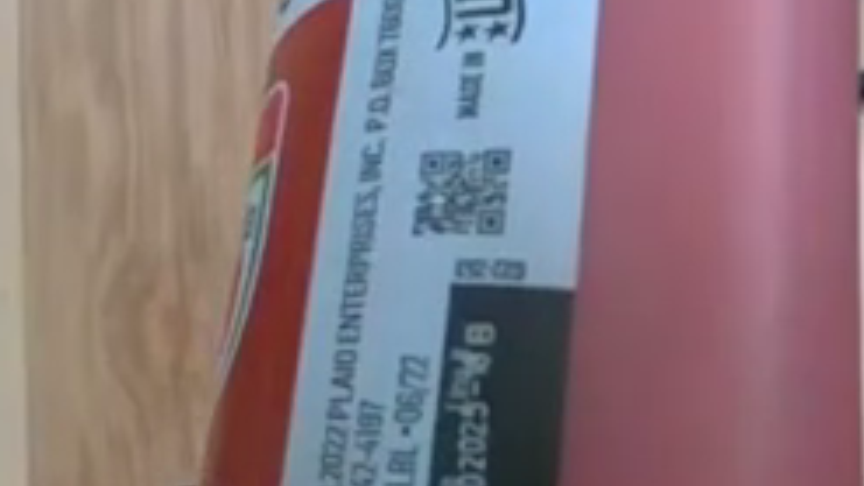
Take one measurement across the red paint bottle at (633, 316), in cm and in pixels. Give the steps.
Physical size ~ 4.3 cm
Edge pixels: (232, 316), (858, 316)
Size in pixels = 858 - 232 = 626 px
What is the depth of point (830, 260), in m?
0.075
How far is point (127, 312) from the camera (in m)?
0.186
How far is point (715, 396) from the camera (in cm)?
6.8
